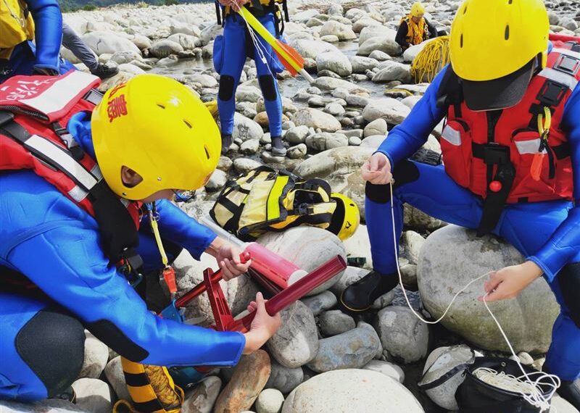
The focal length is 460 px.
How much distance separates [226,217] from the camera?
12.8 feet

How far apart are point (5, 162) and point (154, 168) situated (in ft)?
1.86

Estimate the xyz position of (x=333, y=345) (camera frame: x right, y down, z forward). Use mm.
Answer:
(268, 868, 2871)

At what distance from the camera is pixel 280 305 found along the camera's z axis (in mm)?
2535

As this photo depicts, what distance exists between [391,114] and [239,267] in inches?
185

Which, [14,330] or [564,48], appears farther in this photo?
[564,48]

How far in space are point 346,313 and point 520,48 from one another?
1.99 meters

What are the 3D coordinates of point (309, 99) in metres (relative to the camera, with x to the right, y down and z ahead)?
(0.36, -1.92, 8.28)

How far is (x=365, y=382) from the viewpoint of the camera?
94.7 inches

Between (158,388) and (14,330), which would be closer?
(14,330)

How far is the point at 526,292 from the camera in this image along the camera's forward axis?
114 inches

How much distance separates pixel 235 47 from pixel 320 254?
10.5ft

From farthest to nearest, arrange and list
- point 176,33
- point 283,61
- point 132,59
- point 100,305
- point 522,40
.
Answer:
point 176,33
point 132,59
point 283,61
point 522,40
point 100,305

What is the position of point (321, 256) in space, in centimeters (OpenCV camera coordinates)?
(23, 36, 335)

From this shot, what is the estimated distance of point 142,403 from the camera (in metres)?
2.41

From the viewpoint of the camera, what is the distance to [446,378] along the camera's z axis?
2568 mm

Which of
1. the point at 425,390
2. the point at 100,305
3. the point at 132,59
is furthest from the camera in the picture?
the point at 132,59

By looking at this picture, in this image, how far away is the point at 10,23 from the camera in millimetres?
3164

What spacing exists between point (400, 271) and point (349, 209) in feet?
2.20

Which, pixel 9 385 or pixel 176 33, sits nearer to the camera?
pixel 9 385

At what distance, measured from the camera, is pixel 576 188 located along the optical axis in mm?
2449

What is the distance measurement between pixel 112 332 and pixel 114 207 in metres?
0.53

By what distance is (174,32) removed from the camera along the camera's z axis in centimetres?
1569
